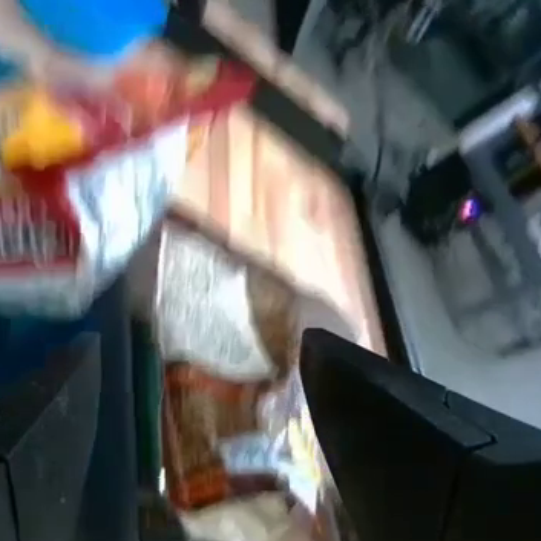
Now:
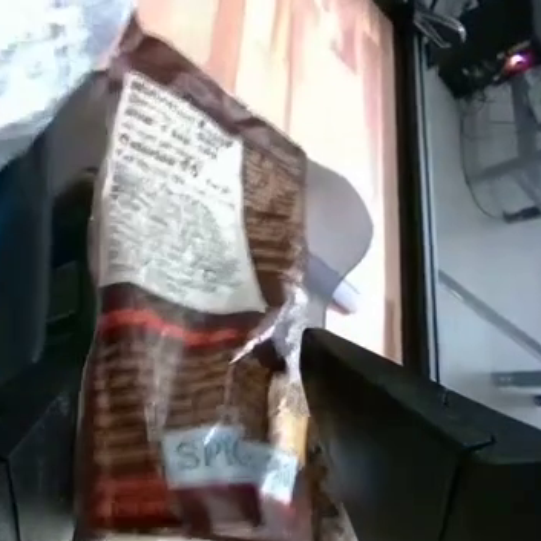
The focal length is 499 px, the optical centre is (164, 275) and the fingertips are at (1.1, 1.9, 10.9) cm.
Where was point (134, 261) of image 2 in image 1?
[183, 346]
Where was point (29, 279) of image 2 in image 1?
[119, 366]
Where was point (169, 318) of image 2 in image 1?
[210, 381]
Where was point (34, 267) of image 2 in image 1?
[122, 355]
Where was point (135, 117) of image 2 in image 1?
[170, 259]
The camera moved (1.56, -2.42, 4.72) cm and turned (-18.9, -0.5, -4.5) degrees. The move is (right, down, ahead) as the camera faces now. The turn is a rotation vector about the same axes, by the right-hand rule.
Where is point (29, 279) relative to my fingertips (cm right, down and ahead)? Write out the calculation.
In image 1: (119, 366)
Lens distortion: small
Without the rotation = (119, 366) rotated by (18.9, 0.5, 4.5) degrees = (123, 196)
Disparity in x = 123 − 29 = 94 px
Pixels from centre = 123 − 164 = -41 px
Depth = (focal length × move right − pixels from centre × move ahead) ÷ disparity = (499 × 1.56 − (-41) × 4.72) ÷ 94 = (778.44 − (-193.52)) ÷ 94 = 971.96 ÷ 94 = 10.3 cm
Right of the camera = (x − centre x) × depth ÷ focal length = (29 − 164) × 10.3 ÷ 499 = -2.8 cm
Down from the camera = (y − centre y) × depth ÷ focal length = (279 − 275) × 10.3 ÷ 499 = 0.1 cm
From the fingertips = (right, down, depth) − fingertips = (-2.8, 0.1, 10.3) − (1.1, 1.9, 10.9) = (-3.9, -1.8, -0.6) cm
Between the fingers? no
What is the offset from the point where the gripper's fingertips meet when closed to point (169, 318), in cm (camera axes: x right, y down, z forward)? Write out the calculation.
In image 1: (210, 381)
Lens distortion: small
Without the rotation = (210, 381) rotated by (18.9, 0.5, 4.5) degrees = (212, 218)
Disparity in y = 218 − 318 = -100 px
Pixels from centre = 218 − 275 = -57 px
Depth = (focal length × move down − pixels from centre × move ahead) ÷ disparity = (499 × (-2.42) − (-57) × 4.72) ÷ (-100) = (-1207.58 − (-269.04)) ÷ (-100) = -938.54 ÷ (-100) = 9.4 cm
Right of the camera = (x − centre x) × depth ÷ focal length = (169 − 164) × 9.4 ÷ 499 = 0.1 cm
Down from the camera = (y − centre y) × depth ÷ focal length = (318 − 275) × 9.4 ÷ 499 = 0.8 cm
From the fingertips = (right, down, depth) − fingertips = (0.1, 0.8, 9.4) − (1.1, 1.9, 10.9) = (-1.0, -1.1, -1.5) cm
Between the fingers? maybe
